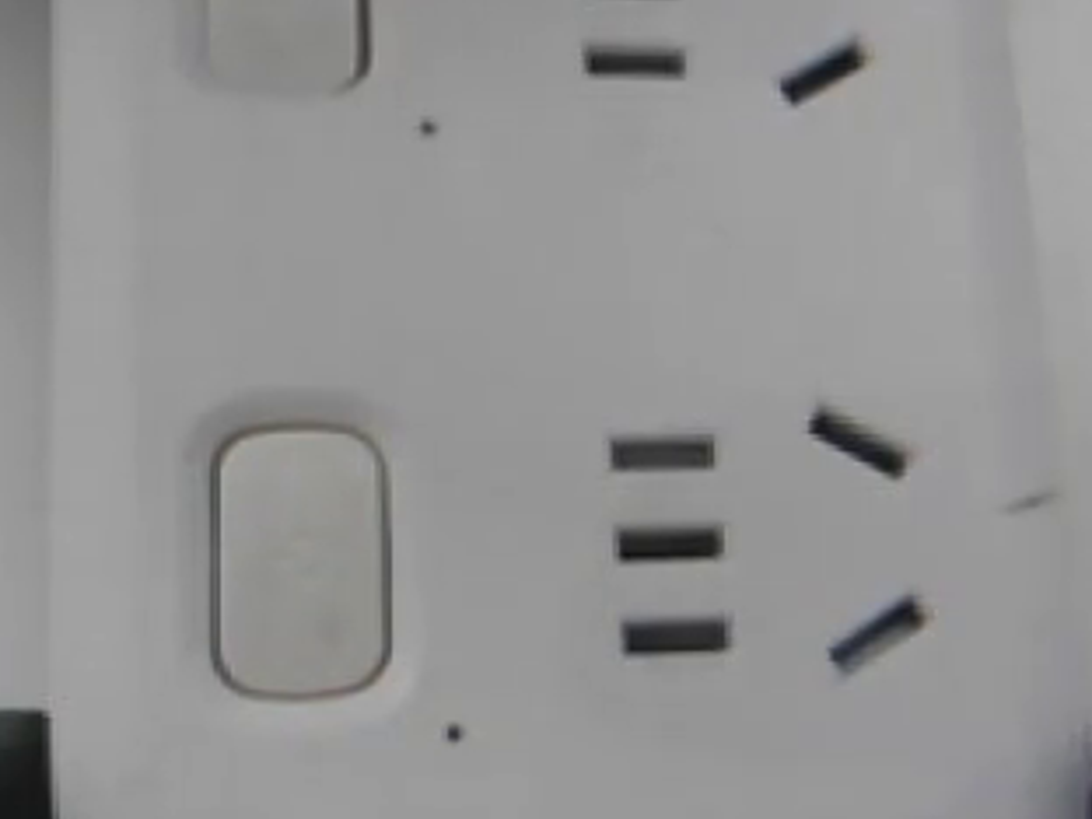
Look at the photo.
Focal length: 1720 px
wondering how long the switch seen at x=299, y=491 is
17 mm
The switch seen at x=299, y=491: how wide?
11 mm
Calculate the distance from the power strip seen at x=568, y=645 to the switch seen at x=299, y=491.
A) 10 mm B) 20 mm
B
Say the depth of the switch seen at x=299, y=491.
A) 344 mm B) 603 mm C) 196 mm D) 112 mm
D
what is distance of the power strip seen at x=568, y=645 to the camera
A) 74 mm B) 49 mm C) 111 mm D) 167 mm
C
